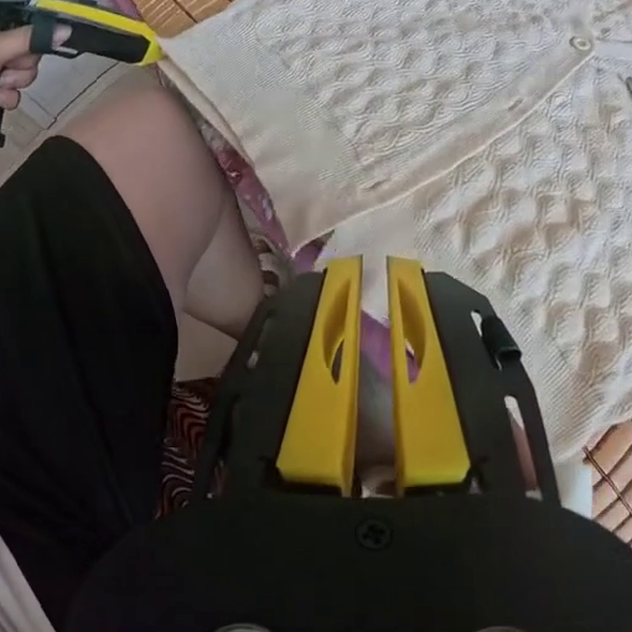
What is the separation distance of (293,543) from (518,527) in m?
0.036

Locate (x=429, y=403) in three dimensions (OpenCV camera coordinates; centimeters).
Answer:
(2.4, 1.9, 7.1)

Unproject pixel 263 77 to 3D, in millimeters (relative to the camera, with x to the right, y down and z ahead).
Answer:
(-48, -182, 230)

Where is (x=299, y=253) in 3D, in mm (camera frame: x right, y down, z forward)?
(-12, -41, 232)

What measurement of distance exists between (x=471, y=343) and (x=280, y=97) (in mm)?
233

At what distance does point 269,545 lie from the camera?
0.164ft

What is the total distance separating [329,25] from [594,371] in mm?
325

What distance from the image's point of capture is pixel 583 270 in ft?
0.573

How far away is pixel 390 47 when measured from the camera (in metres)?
0.211

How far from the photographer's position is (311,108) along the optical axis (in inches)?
8.66

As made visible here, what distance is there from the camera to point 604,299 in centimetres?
17.0

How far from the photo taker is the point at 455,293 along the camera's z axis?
0.094 metres

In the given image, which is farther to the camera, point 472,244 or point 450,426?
point 472,244

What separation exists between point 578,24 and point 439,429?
0.384 meters

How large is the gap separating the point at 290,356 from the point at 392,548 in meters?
0.049

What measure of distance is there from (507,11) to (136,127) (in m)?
0.340

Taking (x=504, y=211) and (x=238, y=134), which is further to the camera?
(x=238, y=134)

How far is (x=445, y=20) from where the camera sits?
207 mm

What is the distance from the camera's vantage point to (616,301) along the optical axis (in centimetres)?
16.9

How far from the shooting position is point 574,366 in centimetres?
17.1

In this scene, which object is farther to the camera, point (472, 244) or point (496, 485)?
point (472, 244)
